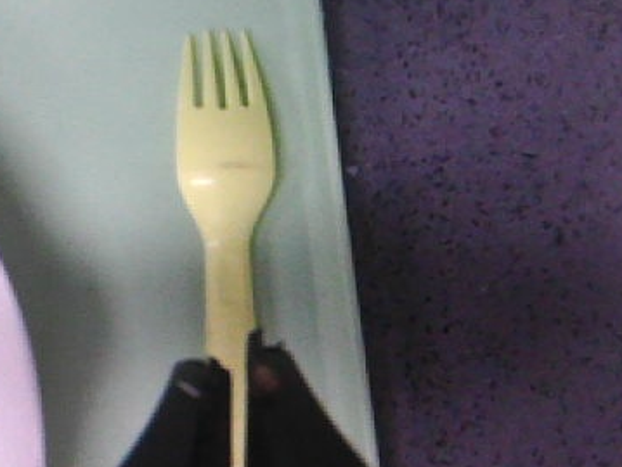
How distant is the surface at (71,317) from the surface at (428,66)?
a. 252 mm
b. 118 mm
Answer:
b.
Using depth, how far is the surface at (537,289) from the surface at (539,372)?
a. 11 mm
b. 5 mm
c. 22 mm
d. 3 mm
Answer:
c.
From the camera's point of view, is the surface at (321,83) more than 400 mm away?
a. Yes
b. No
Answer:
b.
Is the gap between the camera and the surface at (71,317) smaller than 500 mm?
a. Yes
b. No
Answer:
a.
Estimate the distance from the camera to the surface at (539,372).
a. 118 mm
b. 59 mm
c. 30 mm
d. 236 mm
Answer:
d.
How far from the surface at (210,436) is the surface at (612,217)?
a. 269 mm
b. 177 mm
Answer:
b.
